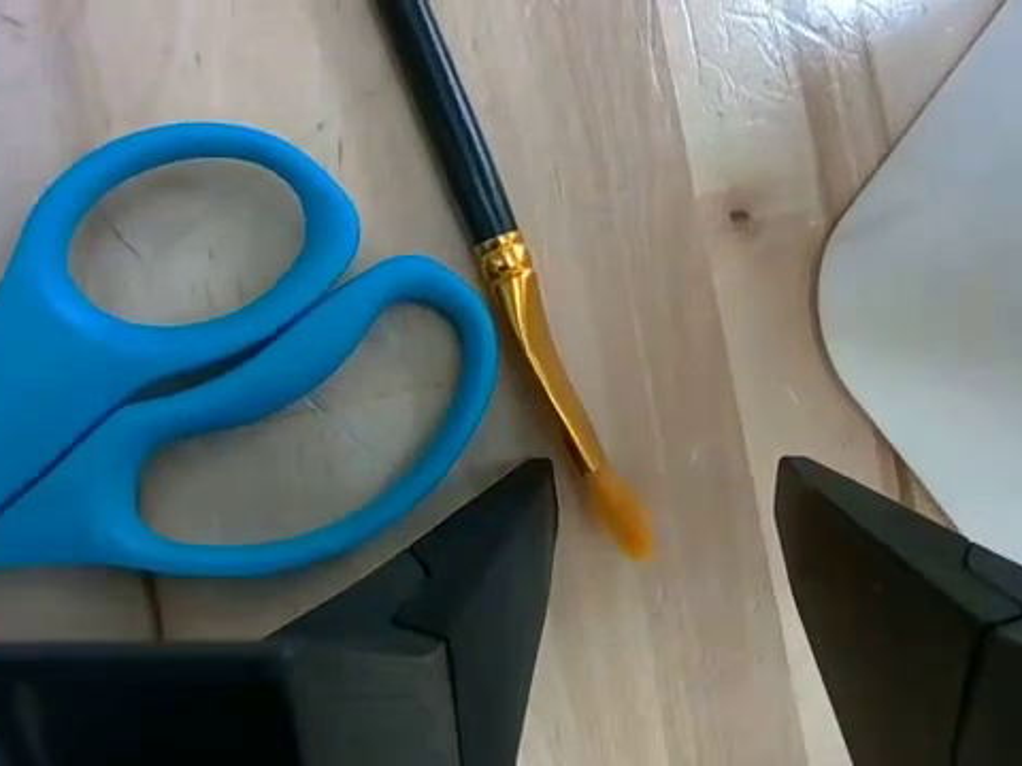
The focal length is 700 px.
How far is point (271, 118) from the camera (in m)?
0.094
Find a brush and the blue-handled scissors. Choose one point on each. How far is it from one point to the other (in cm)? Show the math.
Brush: pixel (505, 290), depth ~ 10.4 cm
Blue-handled scissors: pixel (47, 435), depth ~ 7.5 cm
Gap across the image ~ 5.0 cm
Depth gap = 10.4 - 7.5 = 2.9 cm
Straight-line distance = sqrt(gap across the image**2 + depth gap**2) = sqrt(5.0**2 + 2.9**2) = 5.8 cm
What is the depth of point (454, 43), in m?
0.107
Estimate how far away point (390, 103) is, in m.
0.102
